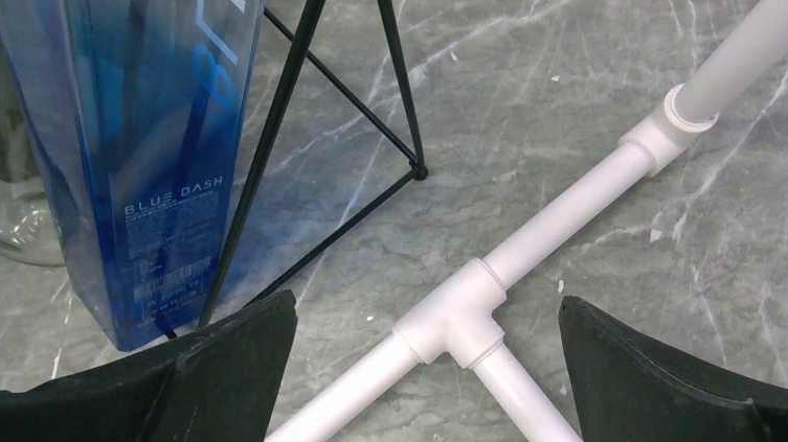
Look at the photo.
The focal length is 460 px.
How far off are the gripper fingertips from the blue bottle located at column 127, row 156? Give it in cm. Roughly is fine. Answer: 12cm
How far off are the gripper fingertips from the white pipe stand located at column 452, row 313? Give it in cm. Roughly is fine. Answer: 12cm
